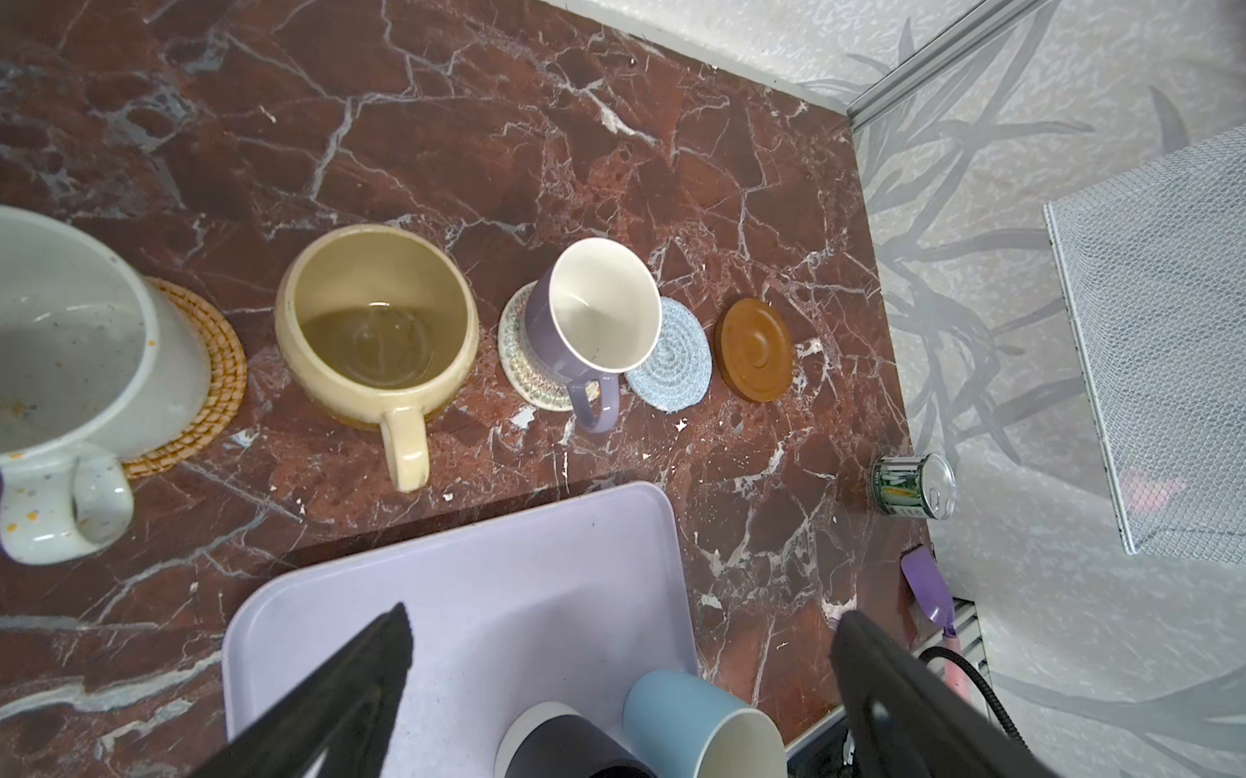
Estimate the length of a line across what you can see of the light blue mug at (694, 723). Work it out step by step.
Actual size ≈ 11.2 cm
Edges: (623, 723), (773, 723)
Size in pixels = 773 - 623 = 150 px
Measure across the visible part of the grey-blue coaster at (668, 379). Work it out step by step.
Actual size ≈ 10.0 cm
Edges: (654, 406), (696, 318)
Size in pixels = √((696 - 654)² + (406 - 318)²) = 98 px
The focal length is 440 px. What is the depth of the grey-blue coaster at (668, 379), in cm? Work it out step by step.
Distance = focal length · actual size / size in pixels = 440 · 10.0 / 98 = 44.9 cm
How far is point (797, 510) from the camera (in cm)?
49.1
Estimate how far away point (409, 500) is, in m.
0.302
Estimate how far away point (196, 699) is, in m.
0.237
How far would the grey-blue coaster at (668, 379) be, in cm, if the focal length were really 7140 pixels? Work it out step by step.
Distance = focal length · actual size / size in pixels = 7140 · 10.0 / 98 = 728.6 cm
